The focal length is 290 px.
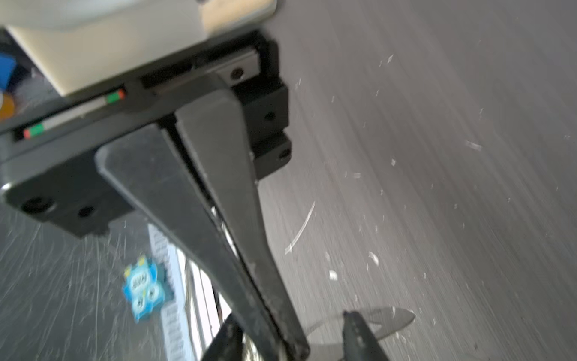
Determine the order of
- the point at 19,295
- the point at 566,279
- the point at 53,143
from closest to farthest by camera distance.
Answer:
the point at 53,143 < the point at 566,279 < the point at 19,295

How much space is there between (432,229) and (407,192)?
0.057 metres

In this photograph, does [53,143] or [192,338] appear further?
[192,338]

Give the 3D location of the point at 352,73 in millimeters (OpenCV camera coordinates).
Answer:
(110, -175, 484)

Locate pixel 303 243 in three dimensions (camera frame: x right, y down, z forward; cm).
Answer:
(2.1, 8.3, 42.0)

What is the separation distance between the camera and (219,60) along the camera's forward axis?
0.111 m

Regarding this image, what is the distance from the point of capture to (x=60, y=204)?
0.094 metres

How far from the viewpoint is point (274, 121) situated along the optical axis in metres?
0.135

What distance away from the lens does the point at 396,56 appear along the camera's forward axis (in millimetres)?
479

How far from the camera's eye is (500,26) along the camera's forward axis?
461 mm

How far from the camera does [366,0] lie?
1.717 ft

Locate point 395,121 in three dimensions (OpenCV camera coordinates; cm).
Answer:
(16.9, -8.9, 44.7)

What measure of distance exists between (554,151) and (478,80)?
0.140m

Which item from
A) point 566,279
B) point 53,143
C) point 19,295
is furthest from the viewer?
point 19,295

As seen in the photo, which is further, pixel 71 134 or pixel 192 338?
pixel 192 338

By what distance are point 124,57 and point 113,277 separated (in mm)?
449

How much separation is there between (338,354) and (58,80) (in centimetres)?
34.0

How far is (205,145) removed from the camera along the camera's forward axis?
9.0 cm

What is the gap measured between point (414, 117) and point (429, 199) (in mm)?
123

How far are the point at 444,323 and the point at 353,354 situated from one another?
0.358 metres

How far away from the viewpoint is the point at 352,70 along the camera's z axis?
0.486 metres

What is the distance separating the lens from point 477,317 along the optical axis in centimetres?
35.9

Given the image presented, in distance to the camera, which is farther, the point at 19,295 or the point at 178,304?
the point at 19,295
